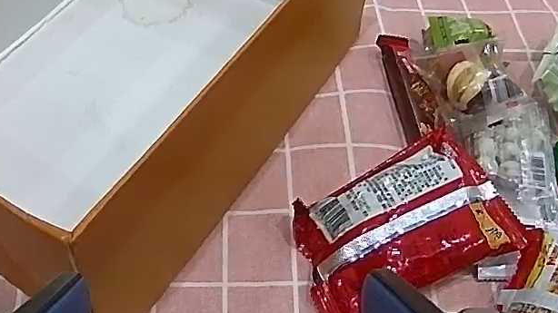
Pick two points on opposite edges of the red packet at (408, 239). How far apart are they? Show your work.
Actual size ≈ 7.1 cm
Edge pixels: (373, 168), (430, 284)
Size in the image = sqrt((430 - 373)^2 + (284 - 168)^2) = 129 px
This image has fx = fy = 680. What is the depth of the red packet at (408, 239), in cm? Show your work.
Depth = focal length * actual size / size in the image = 680 * 7.1 / 129 = 37.4 cm
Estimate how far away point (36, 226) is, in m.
0.254
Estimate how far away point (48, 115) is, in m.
0.439
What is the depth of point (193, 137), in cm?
30.3
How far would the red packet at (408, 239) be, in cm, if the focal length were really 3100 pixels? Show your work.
Depth = focal length * actual size / size in the image = 3100 * 7.1 / 129 = 170.6 cm
